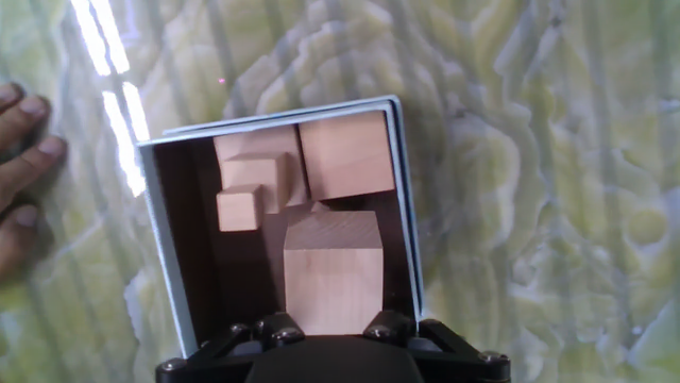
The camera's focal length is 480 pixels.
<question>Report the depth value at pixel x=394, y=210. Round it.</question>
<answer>33 cm.</answer>
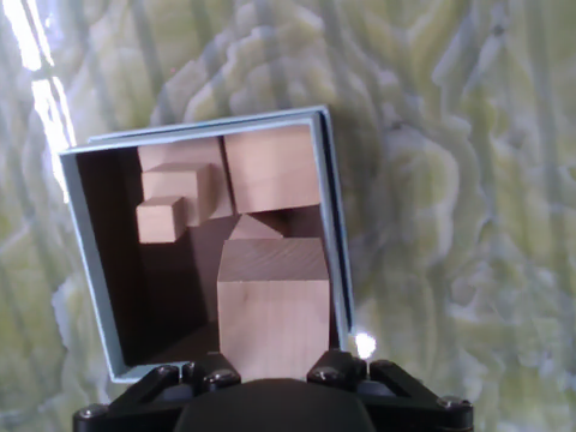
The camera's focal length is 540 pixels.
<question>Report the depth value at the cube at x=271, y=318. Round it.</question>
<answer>17 cm.</answer>
